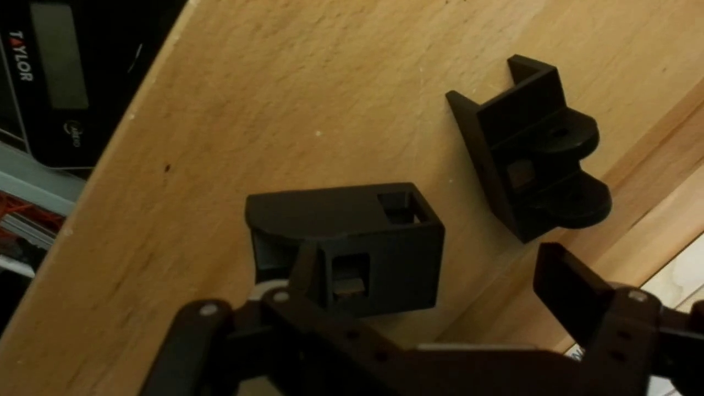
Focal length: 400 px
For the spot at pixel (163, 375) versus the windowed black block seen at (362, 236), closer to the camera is the spot at pixel (163, 375).
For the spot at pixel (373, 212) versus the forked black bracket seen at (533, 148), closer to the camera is the forked black bracket seen at (533, 148).
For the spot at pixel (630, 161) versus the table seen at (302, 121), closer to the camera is the table seen at (302, 121).
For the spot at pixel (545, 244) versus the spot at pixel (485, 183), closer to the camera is the spot at pixel (545, 244).
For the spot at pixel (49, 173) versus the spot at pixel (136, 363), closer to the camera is the spot at pixel (136, 363).
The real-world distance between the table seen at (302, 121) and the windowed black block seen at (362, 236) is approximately 5.6 cm.
